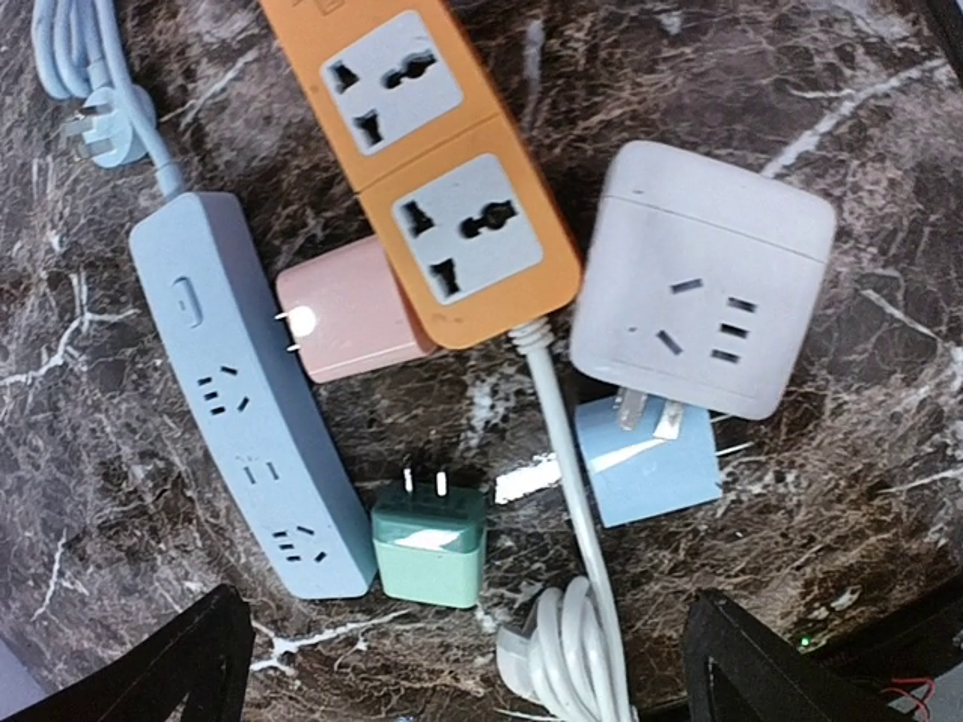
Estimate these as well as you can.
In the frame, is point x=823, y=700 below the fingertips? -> Yes.
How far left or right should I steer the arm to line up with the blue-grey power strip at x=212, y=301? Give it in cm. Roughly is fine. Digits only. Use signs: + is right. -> -9
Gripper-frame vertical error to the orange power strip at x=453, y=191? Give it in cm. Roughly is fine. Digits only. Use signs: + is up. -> 7
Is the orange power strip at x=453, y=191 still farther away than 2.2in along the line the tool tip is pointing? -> Yes.
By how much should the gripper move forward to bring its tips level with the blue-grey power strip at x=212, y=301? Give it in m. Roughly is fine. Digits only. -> 0.10
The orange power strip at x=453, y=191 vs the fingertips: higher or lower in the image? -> Higher.
